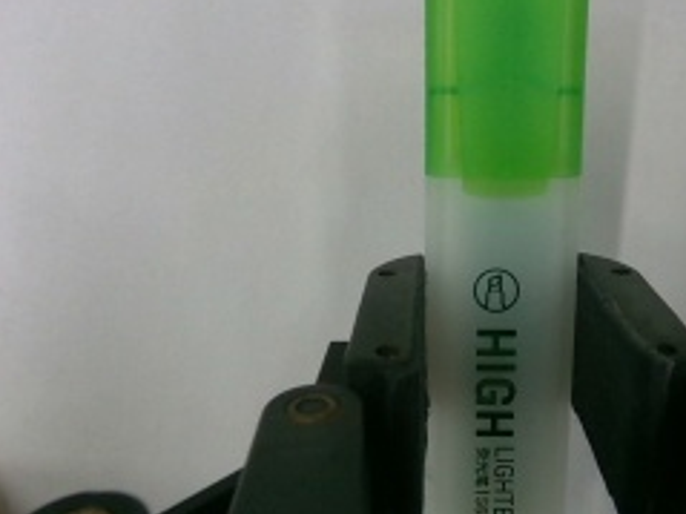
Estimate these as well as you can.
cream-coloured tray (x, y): no cream-coloured tray in this image
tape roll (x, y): no tape roll in this image
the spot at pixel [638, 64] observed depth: 13.2 cm
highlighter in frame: yes
